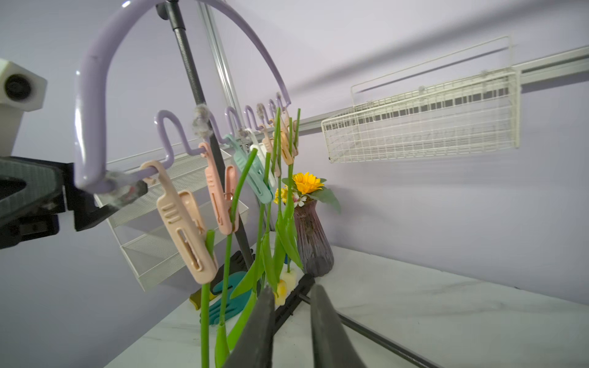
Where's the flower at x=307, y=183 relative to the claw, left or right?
right
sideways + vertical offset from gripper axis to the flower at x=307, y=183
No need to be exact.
right 0.04 m, down 0.14 m
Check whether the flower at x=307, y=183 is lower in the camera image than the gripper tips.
no
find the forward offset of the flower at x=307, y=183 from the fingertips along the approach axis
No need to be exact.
~0.37 m
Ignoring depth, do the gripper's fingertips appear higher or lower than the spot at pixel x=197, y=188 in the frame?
lower
